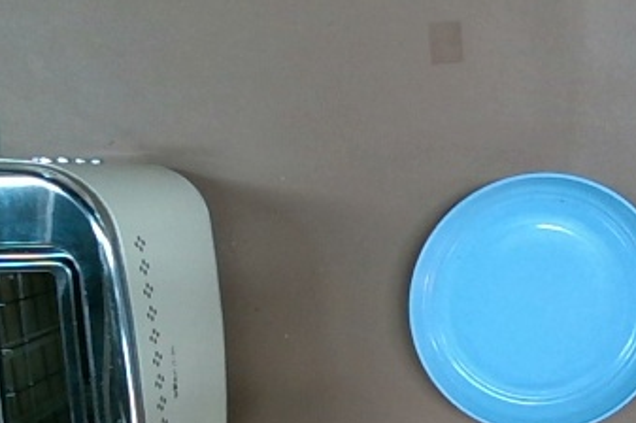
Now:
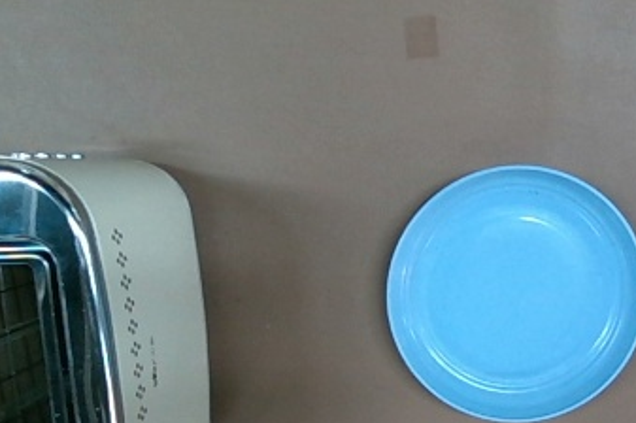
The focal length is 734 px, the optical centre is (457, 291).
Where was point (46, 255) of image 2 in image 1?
[68, 263]
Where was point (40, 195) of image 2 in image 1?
[64, 200]
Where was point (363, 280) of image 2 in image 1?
[384, 289]
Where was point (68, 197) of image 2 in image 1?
[92, 202]
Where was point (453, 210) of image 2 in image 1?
[477, 218]
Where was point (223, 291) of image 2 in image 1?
[241, 300]
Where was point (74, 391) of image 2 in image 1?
[95, 403]
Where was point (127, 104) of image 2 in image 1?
[146, 109]
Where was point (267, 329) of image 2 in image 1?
[285, 339]
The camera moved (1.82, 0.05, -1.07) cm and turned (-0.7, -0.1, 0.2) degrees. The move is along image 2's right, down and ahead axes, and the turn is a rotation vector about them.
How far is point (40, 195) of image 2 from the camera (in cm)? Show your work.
In image 1: (64, 200)
Lens distortion: small
With the camera's turn undone = (64, 200) rotated by (0.7, 0.1, -0.2) degrees = (65, 192)
Disparity in x = 65 - 40 = 25 px
Pixels from centre = 65 - 457 = -392 px
Depth = (focal length · move right - pixels from centre · move ahead) / disparity = (734 · 1.82 - (-392) · (-1.07)) / 25 = (1335.88 - 419.44) / 25 = 916.44 / 25 = 36.7 cm
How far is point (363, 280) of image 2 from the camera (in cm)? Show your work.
In image 1: (384, 289)
Lens distortion: small
With the camera's turn undone = (384, 289) rotated by (0.7, 0.1, -0.2) degrees = (385, 280)
Disparity in x = 385 - 363 = 22 px
Pixels from centre = 385 - 457 = -72 px
Depth = (focal length · move right - pixels from centre · move ahead) / disparity = (734 · 1.82 - (-72) · (-1.07)) / 22 = (1335.88 - 77.04) / 22 = 1258.84 / 22 = 57.2 cm
